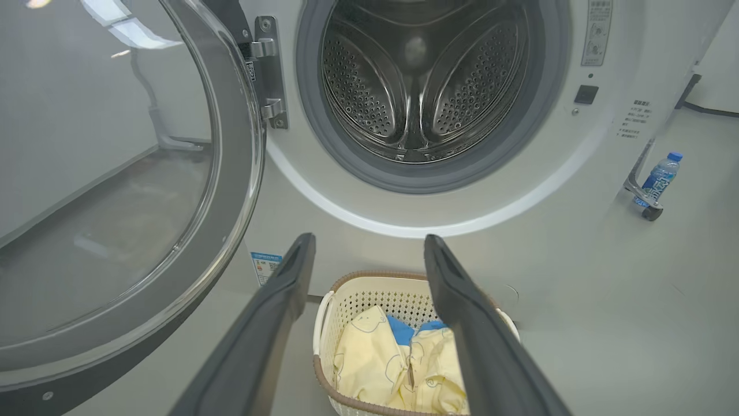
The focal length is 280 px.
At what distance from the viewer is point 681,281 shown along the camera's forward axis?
2.357ft

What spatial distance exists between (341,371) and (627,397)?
0.52m

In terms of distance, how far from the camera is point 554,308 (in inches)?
25.03

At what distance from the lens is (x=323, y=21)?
0.33 m

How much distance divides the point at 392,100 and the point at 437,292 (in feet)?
1.20

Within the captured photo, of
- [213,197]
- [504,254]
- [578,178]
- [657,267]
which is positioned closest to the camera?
[213,197]

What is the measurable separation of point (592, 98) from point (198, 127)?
0.45 m

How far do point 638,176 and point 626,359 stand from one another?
0.79 meters

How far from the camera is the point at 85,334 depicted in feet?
0.62

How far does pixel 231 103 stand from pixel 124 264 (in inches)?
6.86

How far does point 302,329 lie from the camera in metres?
0.56

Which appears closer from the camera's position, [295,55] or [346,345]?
[295,55]

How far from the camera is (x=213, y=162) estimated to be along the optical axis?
289 millimetres

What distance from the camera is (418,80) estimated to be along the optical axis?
0.39 m

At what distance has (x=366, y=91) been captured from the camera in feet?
1.32

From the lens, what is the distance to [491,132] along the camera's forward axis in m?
0.40

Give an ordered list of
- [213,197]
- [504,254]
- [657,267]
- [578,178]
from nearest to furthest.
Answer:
[213,197]
[578,178]
[504,254]
[657,267]

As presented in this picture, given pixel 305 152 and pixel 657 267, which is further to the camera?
pixel 657 267

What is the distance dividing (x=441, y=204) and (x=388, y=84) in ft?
0.66

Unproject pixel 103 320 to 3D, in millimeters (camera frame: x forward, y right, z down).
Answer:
(211, -207, 93)

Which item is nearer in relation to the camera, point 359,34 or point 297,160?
point 359,34

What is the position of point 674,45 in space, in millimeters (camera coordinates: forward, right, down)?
(284, 329, -168)

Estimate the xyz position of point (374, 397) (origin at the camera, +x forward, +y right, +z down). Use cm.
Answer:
(41.0, 0.9, 28.7)
